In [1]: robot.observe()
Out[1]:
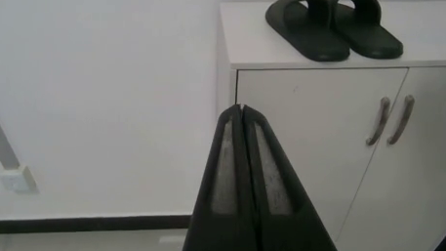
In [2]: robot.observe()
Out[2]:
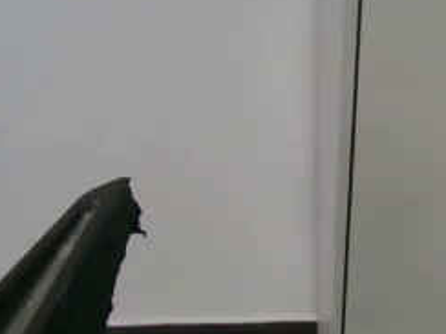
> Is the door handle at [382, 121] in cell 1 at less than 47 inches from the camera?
Yep.
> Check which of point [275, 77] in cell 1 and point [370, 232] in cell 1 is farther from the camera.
Point [370, 232] in cell 1.
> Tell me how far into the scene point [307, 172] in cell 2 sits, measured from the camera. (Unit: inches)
30.6 inches.
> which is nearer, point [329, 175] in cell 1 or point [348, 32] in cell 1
Point [348, 32] in cell 1.
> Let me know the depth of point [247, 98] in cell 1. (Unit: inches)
17.9 inches.
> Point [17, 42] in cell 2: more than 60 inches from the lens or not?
Nope.
